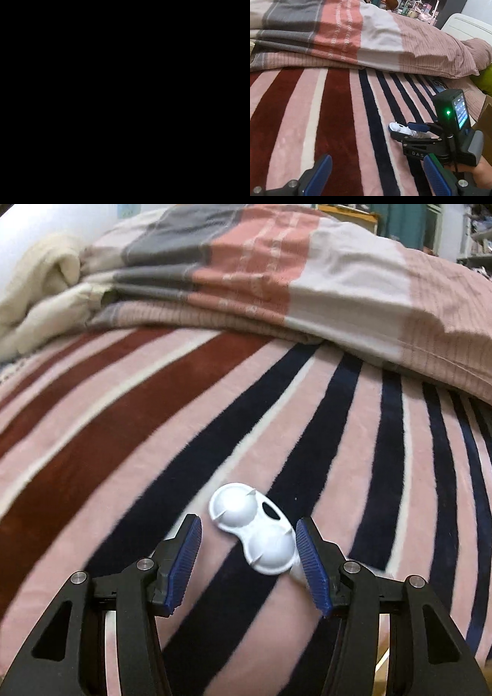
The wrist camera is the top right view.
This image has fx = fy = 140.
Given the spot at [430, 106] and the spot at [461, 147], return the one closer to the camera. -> The spot at [461, 147]
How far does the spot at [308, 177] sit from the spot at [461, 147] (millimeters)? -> About 186 mm
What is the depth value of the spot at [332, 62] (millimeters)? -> About 437 mm
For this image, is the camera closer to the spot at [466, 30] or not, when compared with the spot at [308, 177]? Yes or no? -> No
